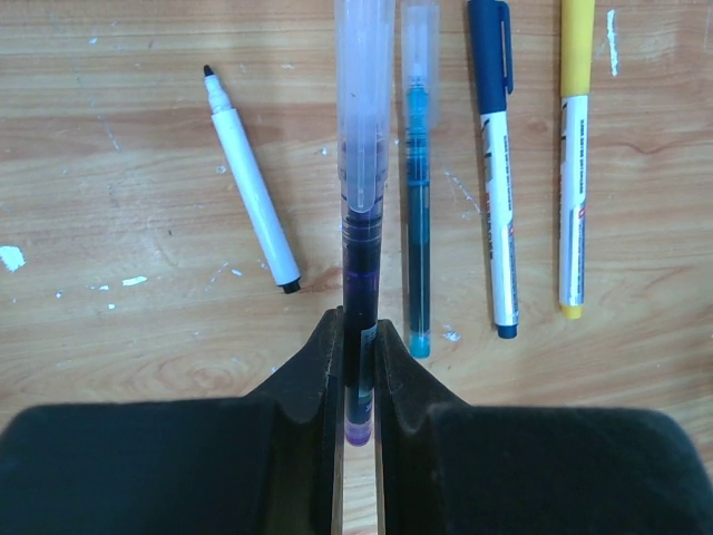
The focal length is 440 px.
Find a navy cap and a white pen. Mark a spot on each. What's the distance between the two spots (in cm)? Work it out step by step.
Navy cap: at (488, 16), depth ≈ 16.1 cm
White pen: at (228, 127), depth ≈ 15.2 cm
Difference in the image plane ≈ 10.4 cm
Depth difference = 16.1 - 15.2 = 0.9 cm
Straight-line distance = √(difference in the image plane² + depth difference²) = √(10.4² + 0.9²) = 10.4 cm
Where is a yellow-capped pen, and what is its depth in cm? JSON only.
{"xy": [575, 181], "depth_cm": 18.6}
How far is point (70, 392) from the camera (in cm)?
17.0
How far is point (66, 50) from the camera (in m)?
0.14
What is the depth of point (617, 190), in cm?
20.4
